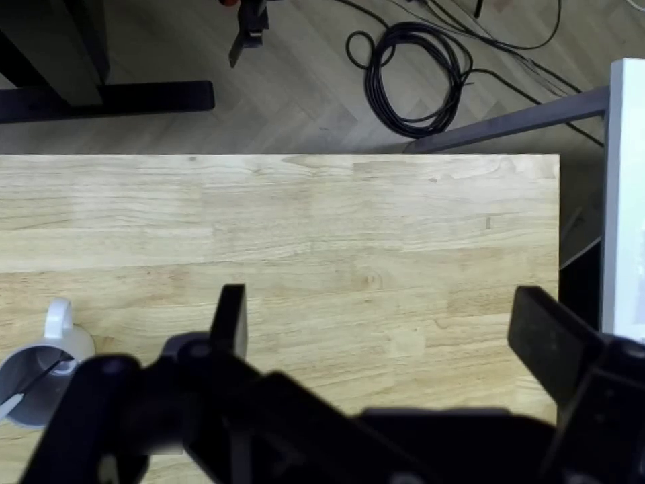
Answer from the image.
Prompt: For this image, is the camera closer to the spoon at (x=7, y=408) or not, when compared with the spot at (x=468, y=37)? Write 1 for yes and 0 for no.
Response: 1

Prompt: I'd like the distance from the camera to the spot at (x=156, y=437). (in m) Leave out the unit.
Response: 0.11

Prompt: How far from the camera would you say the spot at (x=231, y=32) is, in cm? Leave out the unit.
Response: 129

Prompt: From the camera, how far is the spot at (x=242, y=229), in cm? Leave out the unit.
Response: 64

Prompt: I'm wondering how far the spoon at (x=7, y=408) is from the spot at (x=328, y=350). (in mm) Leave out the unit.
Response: 389

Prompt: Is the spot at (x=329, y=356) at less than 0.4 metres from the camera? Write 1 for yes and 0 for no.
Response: 0

